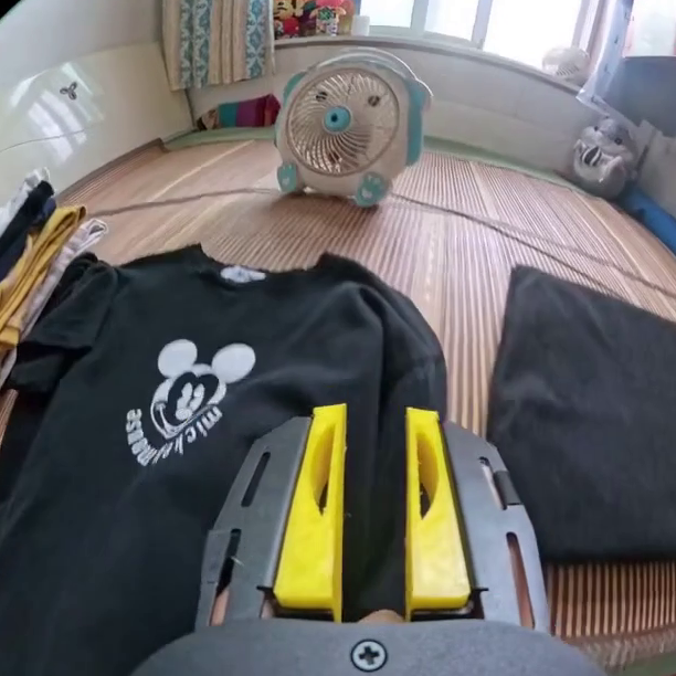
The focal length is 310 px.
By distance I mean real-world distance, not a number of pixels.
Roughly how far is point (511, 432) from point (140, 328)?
1.597 feet

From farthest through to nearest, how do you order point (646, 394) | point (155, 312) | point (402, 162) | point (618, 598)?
point (402, 162) → point (155, 312) → point (646, 394) → point (618, 598)

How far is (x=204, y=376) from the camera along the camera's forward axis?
0.358 metres

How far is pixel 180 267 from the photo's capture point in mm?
506

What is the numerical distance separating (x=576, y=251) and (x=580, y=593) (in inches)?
29.42

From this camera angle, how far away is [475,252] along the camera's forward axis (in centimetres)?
55.5

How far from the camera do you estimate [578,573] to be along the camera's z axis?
0.563ft

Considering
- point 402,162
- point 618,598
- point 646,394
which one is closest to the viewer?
point 618,598

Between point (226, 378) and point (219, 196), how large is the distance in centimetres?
64.8

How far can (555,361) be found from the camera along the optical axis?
0.963 feet

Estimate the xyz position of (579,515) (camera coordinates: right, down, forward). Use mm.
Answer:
(201, 136, 175)

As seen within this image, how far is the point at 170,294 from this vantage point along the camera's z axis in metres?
0.463

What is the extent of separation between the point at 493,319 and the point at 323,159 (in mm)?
535

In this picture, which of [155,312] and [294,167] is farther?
[294,167]

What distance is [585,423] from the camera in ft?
0.779

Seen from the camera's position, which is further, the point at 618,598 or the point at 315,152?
the point at 315,152

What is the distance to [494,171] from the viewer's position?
1.111m

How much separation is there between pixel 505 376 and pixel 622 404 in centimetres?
15.7

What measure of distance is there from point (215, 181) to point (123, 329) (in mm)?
690

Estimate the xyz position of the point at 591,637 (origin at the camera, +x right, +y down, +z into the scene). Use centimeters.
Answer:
(23.0, 25.7, 12.2)

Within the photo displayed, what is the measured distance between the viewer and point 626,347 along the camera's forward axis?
30.8 cm

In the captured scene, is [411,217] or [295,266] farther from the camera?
[411,217]

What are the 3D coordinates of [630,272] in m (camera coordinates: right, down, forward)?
(0.747, -0.234, 0.593)
